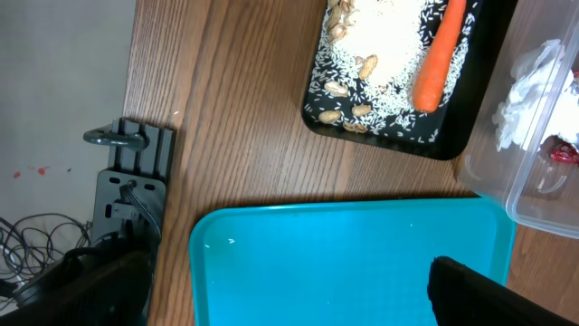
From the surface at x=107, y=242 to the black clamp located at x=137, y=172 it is 7.3 centimeters.
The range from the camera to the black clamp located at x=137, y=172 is 30.6 centimeters.
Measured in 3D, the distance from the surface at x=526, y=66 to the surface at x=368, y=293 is 32.5 centimeters.
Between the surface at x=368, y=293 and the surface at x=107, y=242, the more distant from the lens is the surface at x=368, y=293.
